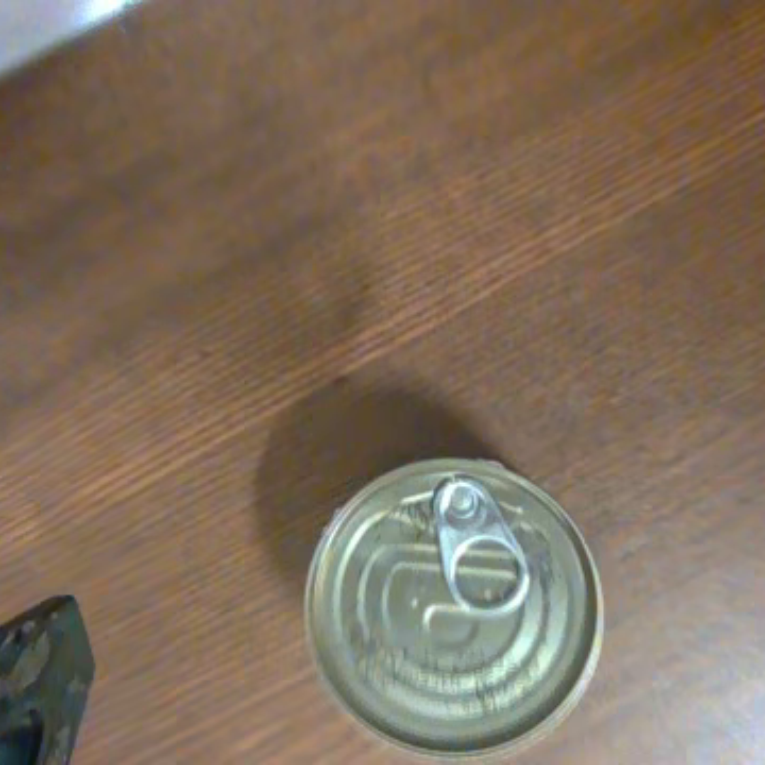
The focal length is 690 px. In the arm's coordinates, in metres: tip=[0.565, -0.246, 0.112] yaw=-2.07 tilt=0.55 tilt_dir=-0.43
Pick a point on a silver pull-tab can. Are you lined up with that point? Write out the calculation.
Silver pull-tab can: pixel (455, 604)
Where the gripper would land: (456, 547)
Offset right in the picture ≈ -0.001 m
Offset up in the picture ≈ -0.015 m
Picture right, in the arm's axes = (cos(yaw), sin(yaw)) = (cos(-2.07), sin(-2.07)) = (-0.479, -0.878)
Picture up, in the arm's axes = (-sin(yaw), cos(yaw)) = (0.878, -0.479)
Move = offset right × picture right + offset up × picture up = -0.001 × (-0.479, -0.878) + (-0.015) × (0.878, -0.479) = (-0.013, 0.008) m
Goal = tip + move = (0.565, -0.246) + (-0.013, 0.008) = (0.552, -0.238) m
Length of the move = √((-0.013)² + 0.008²) = 0.015 m
Lined up (within 0.02 m)? 0.015 < 0.02, so yes
